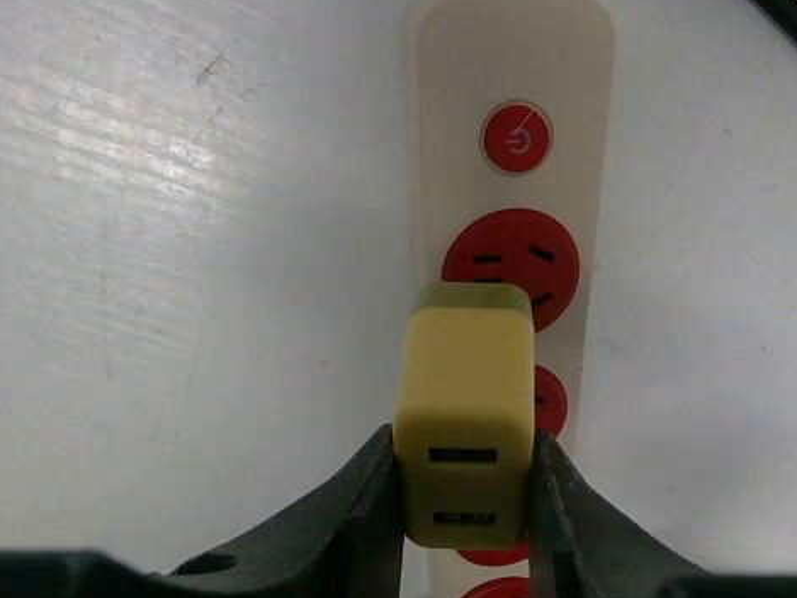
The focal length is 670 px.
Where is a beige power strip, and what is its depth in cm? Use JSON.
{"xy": [512, 46], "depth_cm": 14.7}
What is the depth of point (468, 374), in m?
0.136
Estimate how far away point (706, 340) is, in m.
0.237
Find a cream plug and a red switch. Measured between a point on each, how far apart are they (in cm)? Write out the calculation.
Cream plug: pixel (464, 398), depth ≈ 13.1 cm
Red switch: pixel (517, 136), depth ≈ 15.7 cm
Difference in the image plane ≈ 6.1 cm
Depth difference = 15.7 - 13.1 = 2.6 cm
Distance = sqrt(difference in the image plane^2 + depth difference^2) = sqrt(6.1^2 + 2.6^2) = 6.6 cm
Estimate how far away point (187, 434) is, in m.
0.212
